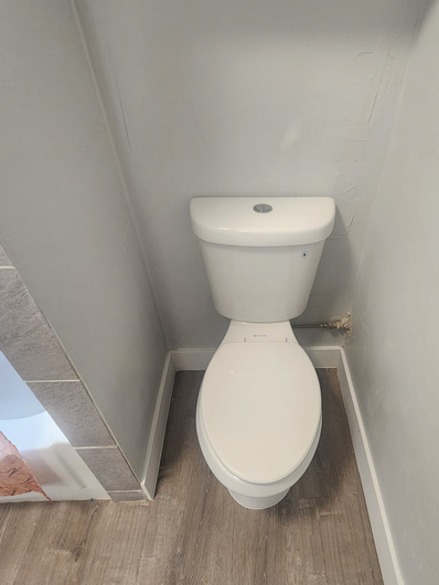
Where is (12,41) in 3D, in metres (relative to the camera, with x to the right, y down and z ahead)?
(-0.31, -0.38, 0.63)

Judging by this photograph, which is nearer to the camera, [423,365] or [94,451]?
[423,365]

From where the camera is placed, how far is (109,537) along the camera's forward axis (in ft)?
3.68

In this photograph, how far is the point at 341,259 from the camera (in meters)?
1.20

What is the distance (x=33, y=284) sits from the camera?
0.65 m

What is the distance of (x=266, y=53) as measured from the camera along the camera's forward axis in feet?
2.78

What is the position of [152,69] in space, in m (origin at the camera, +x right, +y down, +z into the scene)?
(-0.14, -0.49, 0.89)

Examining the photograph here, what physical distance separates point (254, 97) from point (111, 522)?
1239mm

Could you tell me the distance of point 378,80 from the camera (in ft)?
2.82

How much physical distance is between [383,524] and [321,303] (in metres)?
0.70

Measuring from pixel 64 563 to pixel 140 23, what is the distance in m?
1.37

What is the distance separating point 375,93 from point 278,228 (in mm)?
379

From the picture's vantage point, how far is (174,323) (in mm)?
1414

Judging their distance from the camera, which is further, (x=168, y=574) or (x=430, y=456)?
(x=168, y=574)

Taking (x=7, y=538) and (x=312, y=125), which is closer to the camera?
(x=312, y=125)

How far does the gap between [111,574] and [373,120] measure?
138 cm

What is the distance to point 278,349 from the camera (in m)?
1.09

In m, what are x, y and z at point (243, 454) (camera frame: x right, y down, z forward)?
(0.06, 0.38, 0.87)

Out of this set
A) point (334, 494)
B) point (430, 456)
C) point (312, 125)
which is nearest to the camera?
point (430, 456)

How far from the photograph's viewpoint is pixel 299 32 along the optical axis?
0.82 m

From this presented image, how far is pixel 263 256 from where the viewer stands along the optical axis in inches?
39.7

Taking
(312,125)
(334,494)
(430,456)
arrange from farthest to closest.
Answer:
(334,494)
(312,125)
(430,456)

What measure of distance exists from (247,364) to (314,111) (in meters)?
0.67
